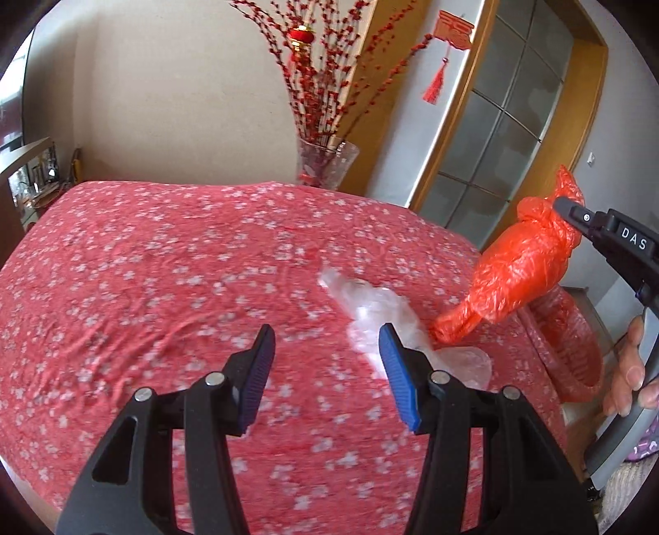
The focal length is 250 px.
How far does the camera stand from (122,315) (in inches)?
5.84

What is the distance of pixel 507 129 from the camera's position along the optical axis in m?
1.021

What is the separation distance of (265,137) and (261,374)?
0.808m

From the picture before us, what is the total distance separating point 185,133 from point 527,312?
3.207 ft

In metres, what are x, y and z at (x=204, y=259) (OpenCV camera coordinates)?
(-0.113, -0.008, 0.215)

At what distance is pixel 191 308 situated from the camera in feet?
0.576

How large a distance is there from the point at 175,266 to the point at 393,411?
21.7 centimetres

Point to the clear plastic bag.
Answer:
(379, 317)

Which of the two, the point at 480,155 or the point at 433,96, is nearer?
the point at 433,96

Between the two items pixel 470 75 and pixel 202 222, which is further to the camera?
pixel 470 75

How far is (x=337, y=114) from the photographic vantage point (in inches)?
17.90

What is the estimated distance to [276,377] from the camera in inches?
6.20

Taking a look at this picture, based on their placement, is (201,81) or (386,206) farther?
(201,81)

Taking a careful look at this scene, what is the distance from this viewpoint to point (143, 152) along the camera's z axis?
64.6cm

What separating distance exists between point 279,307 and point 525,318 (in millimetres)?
317

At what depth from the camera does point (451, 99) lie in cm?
66.0

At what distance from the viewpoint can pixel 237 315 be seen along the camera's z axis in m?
0.184

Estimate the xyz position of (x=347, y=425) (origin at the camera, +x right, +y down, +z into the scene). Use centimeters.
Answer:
(1.3, 10.3, 14.4)
